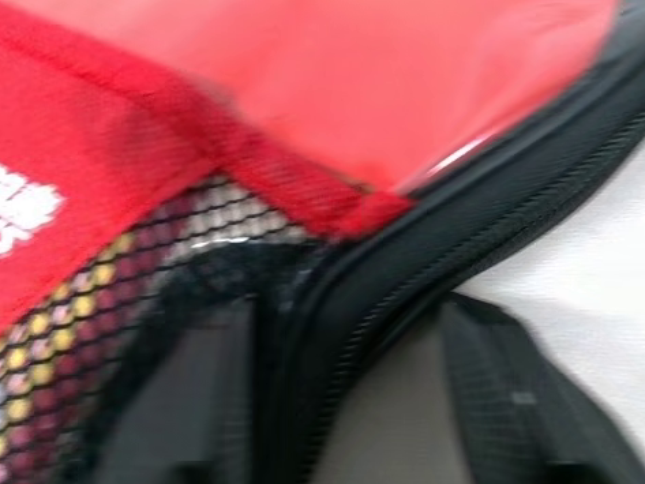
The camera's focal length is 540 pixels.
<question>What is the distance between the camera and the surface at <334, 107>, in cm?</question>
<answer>The camera is 10.0 cm from the surface at <334, 107>.</answer>
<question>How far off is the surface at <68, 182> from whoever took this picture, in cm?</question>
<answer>Roughly 9.9 cm from the viewpoint.</answer>
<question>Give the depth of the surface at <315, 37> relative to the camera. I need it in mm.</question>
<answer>Depth: 107 mm.</answer>
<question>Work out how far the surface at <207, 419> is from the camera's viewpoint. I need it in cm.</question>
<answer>Its depth is about 6.4 cm.</answer>
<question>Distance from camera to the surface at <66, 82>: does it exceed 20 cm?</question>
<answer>nope</answer>
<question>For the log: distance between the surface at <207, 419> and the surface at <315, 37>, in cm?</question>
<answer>About 7.6 cm, straight-line.</answer>
